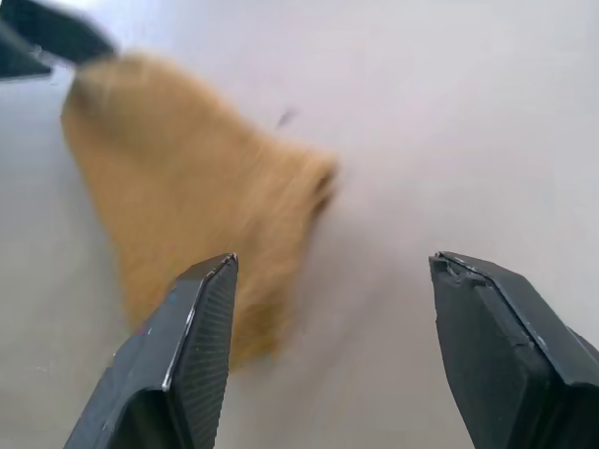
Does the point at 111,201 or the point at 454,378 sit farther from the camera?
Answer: The point at 111,201 is further away.
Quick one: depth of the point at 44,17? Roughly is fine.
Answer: About 222 millimeters.
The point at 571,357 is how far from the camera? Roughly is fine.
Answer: I'd say 58 millimeters.
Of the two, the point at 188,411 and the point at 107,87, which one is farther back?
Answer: Looks like the point at 107,87.
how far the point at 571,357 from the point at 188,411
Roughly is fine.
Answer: Looks like 60 millimeters.
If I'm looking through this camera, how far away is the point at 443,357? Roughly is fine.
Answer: Approximately 90 millimeters.
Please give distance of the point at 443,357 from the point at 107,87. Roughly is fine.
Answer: roughly 201 millimeters
